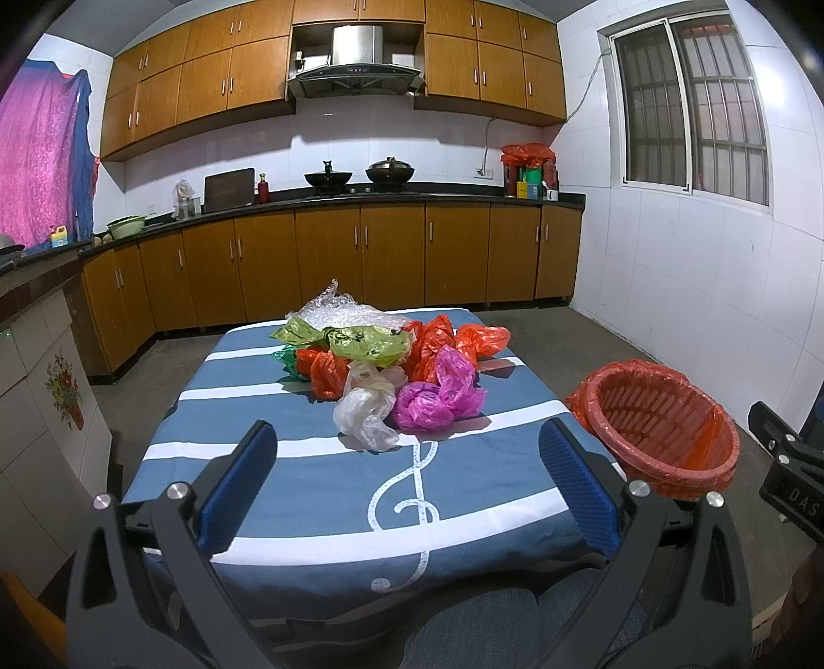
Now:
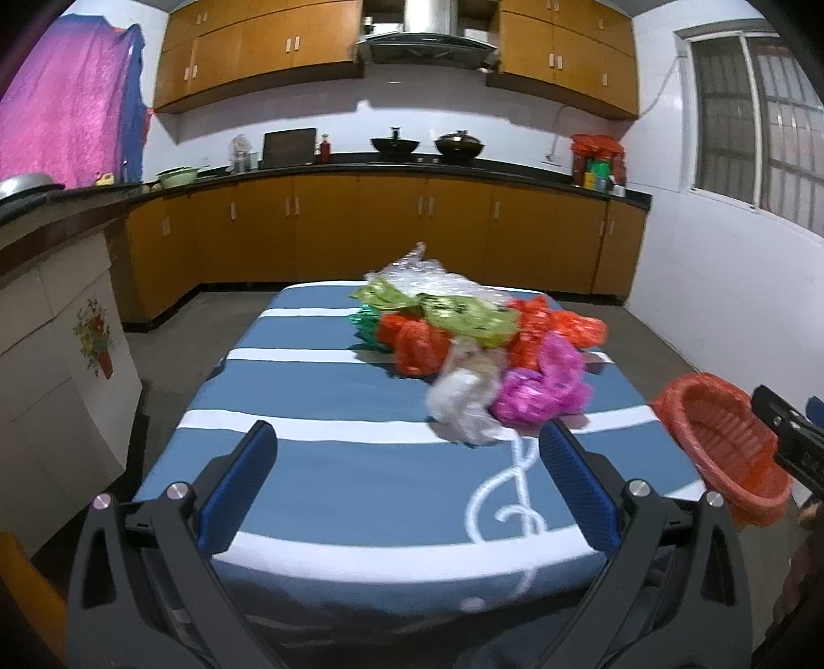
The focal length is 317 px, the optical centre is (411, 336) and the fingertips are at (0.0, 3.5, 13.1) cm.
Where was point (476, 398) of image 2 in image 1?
[373, 412]
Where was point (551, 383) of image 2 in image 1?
[444, 391]
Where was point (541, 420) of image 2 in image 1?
[436, 425]
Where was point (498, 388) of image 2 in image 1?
[393, 401]
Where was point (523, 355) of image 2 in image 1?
[423, 370]
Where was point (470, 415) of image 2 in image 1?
[369, 427]
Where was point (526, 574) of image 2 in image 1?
[421, 556]
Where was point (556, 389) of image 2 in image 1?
[449, 396]
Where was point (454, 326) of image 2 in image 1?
[350, 353]
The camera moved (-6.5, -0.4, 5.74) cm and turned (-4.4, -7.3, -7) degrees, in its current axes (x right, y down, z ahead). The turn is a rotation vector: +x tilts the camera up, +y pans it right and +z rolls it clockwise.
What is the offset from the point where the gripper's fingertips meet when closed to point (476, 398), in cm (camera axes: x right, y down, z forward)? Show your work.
Match in image 1: (373, 412)
Lens distortion: small
Without the rotation = (373, 412) rotated by (4.4, 7.3, 7) degrees = (406, 384)
Parallax in x = 406 - 476 = -70 px
Pixels from centre = 406 - 411 = -5 px
Depth = (focal length * move right - pixels from centre * move ahead) / parallax = (317 * (-6.5) - (-5) * 5.74) / (-70) = (-2060.5 - (-28.7)) / (-70) = -2031.8 / (-70) = 29.0 cm
Right of the camera ~ 6.2 cm
Down from the camera ~ 5.8 cm
Offset = (right, down, depth) - fingertips = (6.2, 5.8, 29.0) - (0.0, 3.5, 13.1) = (6.2, 2.3, 15.9) cm
Between the fingers? no
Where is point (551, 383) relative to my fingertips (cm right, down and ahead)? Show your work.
Match in image 1: (444, 391)
Lens distortion: too large to triangulate
Estimated depth ~ 30.0 cm
Right of the camera ~ 14.5 cm
Down from the camera ~ 4.8 cm
Offset = (right, down, depth) - fingertips = (14.5, 4.8, 30.0) - (0.0, 3.5, 13.1) = (14.5, 1.3, 16.9) cm
Between the fingers? no
